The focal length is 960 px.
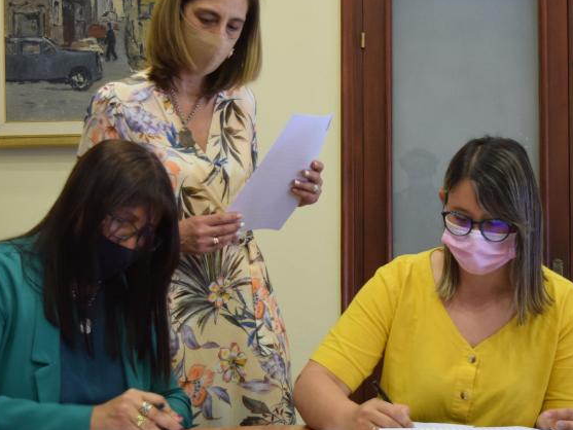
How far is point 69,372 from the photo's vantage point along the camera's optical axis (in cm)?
165

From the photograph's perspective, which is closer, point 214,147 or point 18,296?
point 18,296

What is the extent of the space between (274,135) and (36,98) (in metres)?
0.85

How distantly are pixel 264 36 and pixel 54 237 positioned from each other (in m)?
1.94

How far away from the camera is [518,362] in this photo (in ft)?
5.85

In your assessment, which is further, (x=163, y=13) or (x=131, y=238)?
(x=163, y=13)

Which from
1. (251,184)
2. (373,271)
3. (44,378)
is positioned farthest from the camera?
(373,271)

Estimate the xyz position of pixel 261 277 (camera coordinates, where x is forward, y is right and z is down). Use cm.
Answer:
(212, -5, 14)

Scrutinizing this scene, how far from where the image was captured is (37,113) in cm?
345

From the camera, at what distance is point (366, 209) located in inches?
133

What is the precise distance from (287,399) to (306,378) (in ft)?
0.89

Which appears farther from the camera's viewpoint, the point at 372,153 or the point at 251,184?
the point at 372,153

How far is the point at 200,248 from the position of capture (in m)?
1.99

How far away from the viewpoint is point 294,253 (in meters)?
3.38

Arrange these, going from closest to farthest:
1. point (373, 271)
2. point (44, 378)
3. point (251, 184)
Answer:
point (44, 378) < point (251, 184) < point (373, 271)

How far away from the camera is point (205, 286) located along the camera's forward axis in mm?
2061

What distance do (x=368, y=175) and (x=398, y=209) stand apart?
0.17m

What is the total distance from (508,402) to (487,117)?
180 cm

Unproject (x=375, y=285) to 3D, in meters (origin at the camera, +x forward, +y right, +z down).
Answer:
(1.92, 0.18, 0.14)

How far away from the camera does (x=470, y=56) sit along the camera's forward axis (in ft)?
11.2

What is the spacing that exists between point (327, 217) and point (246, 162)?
1.20 m

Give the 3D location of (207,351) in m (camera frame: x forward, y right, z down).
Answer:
(2.04, -0.17, 0.29)

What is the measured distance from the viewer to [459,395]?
1.77 m
